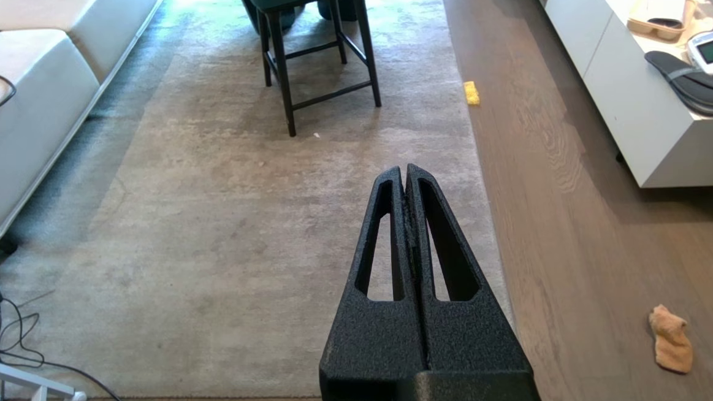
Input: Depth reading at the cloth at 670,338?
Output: 3.4ft
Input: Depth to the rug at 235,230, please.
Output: 4.6ft
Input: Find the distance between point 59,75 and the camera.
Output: 4.9ft
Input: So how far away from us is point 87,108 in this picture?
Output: 5.4ft
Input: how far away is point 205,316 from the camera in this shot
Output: 4.0ft
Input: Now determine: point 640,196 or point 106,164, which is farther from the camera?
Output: point 106,164
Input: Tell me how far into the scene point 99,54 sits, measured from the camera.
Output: 5.5ft
